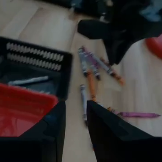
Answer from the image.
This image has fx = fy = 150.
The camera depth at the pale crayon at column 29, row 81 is 27.9 cm.
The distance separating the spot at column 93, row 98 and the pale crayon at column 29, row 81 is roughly 13.3 cm.
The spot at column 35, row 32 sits 38.7 cm from the camera.
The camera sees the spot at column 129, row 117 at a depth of 30.6 cm.
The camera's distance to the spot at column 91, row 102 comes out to 10.4 cm.
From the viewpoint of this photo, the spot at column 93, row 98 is 30.3 cm away.
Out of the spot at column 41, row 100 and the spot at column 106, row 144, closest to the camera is the spot at column 106, row 144.
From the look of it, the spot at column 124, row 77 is 37.4 cm from the camera.
